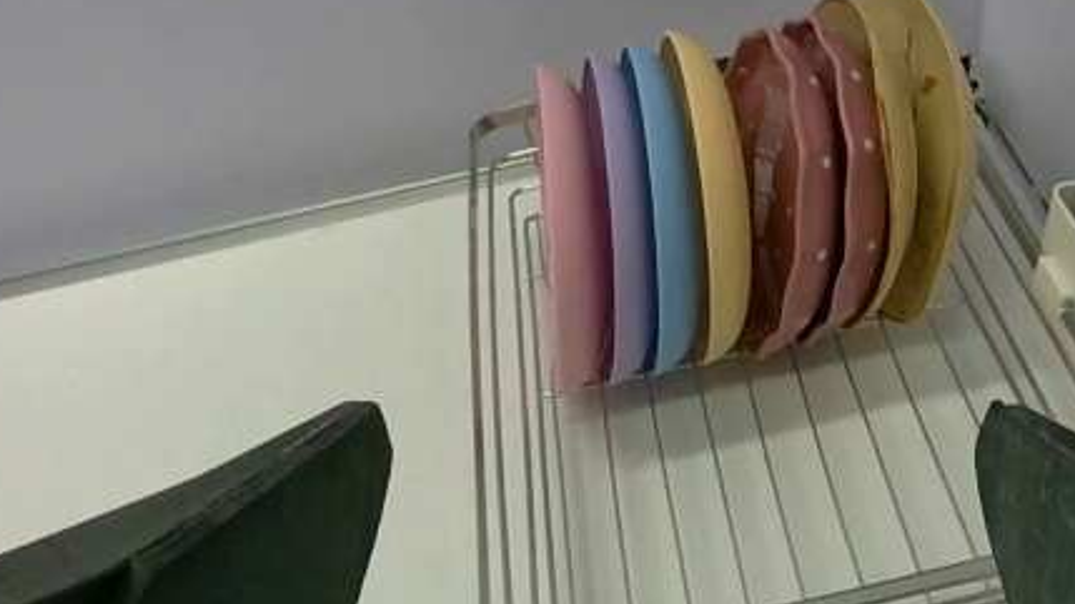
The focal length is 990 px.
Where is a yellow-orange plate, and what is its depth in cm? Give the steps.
Location: (712, 186)
Edge pixels: (697, 43), (728, 352)
Size in the image = √((728 − 697)² + (352 − 43)²) = 311 px
True size ≈ 17.0 cm
Distance = focal length × true size / size in the image = 990 × 17.0 / 311 = 54.1 cm
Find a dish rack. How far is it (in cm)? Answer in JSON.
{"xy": [710, 552], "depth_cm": 54.7}
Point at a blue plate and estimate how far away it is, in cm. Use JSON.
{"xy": [672, 214], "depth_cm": 49.8}
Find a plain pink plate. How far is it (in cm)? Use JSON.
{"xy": [555, 226], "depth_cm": 50.1}
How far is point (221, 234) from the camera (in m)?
0.82
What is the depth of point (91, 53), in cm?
72.2
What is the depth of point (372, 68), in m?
0.77
